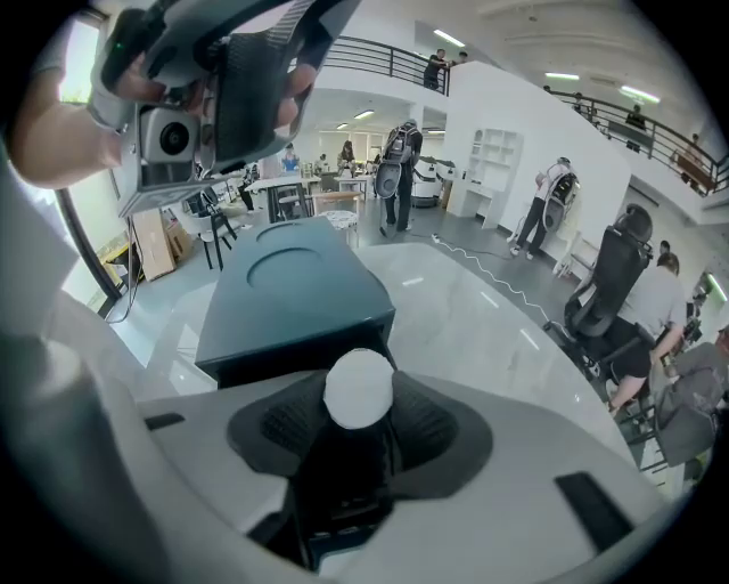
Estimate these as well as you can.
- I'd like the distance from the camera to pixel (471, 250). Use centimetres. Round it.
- 206 centimetres.
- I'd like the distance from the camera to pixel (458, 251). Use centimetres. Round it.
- 200 centimetres.
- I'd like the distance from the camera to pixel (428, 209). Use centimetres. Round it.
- 346 centimetres.
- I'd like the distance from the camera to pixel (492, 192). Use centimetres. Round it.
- 243 centimetres.
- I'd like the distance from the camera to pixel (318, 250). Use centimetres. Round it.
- 20 centimetres.
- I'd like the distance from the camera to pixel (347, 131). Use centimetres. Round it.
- 487 centimetres.
